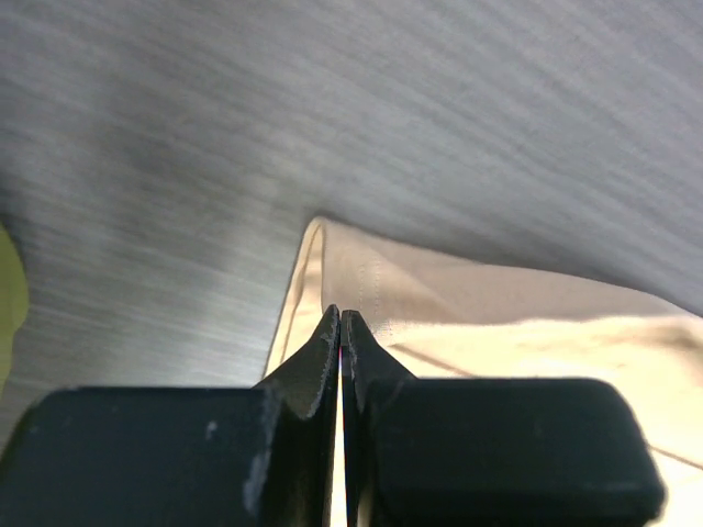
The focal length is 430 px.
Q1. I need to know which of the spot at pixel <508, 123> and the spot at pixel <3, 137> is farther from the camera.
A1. the spot at pixel <508, 123>

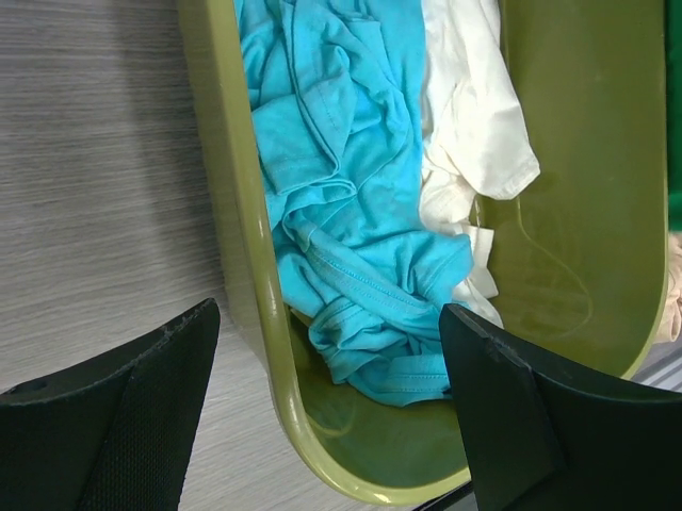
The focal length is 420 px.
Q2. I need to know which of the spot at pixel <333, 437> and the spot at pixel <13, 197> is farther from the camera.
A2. the spot at pixel <13, 197>

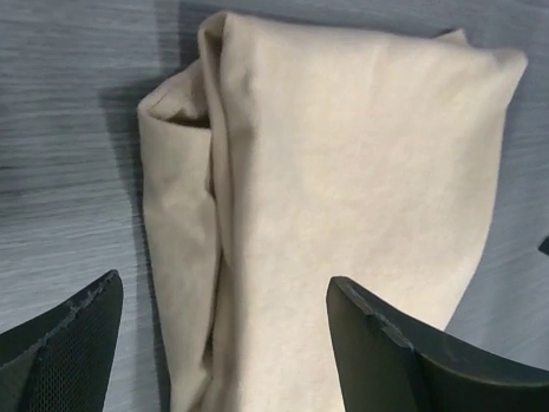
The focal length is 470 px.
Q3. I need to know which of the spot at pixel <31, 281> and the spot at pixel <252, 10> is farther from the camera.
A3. the spot at pixel <252, 10>

